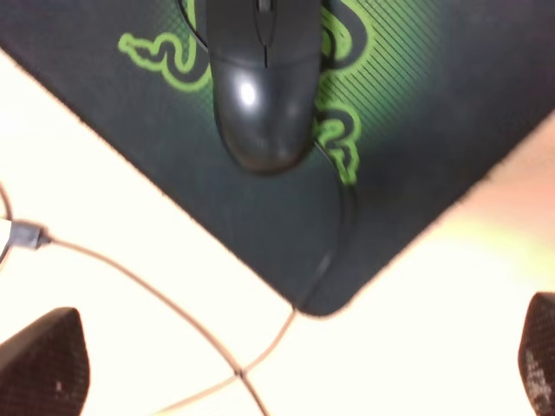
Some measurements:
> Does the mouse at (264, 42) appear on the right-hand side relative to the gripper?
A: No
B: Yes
A
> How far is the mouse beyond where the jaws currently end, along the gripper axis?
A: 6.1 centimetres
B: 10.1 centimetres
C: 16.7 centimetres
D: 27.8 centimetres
C
